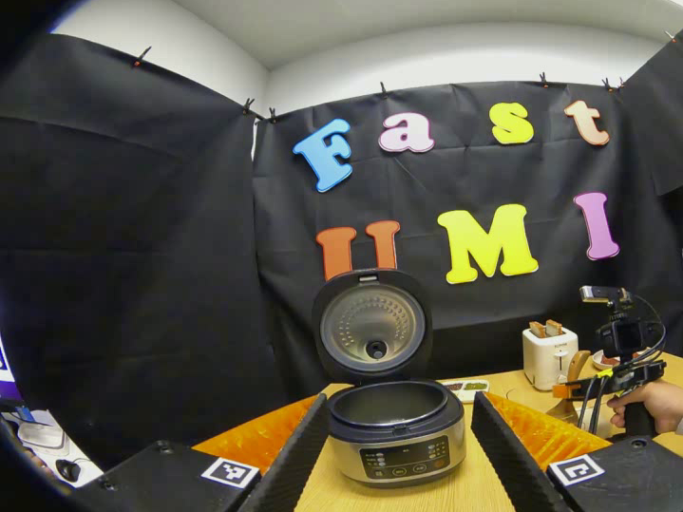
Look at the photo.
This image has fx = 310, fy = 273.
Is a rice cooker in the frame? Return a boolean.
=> True
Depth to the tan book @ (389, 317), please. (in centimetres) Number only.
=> Not in frame
